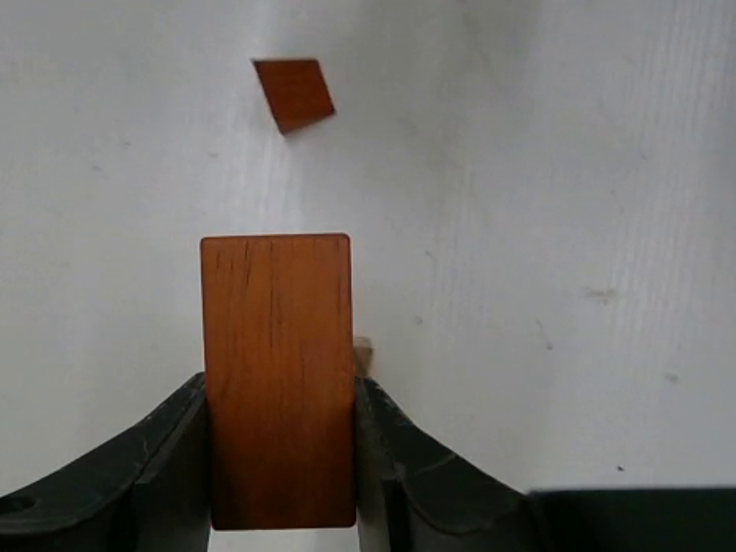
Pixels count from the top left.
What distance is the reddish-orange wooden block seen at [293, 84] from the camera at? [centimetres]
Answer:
It's about 28.6 centimetres away.
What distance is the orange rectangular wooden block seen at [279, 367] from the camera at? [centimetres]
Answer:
It's about 12.4 centimetres away.
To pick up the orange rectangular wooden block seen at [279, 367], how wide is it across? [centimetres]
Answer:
That'd be about 3.0 centimetres.
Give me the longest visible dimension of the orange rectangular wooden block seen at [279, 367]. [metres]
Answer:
Roughly 0.060 metres at its longest.
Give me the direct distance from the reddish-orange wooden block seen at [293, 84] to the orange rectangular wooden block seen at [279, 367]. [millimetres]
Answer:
Somewhere around 201 millimetres.
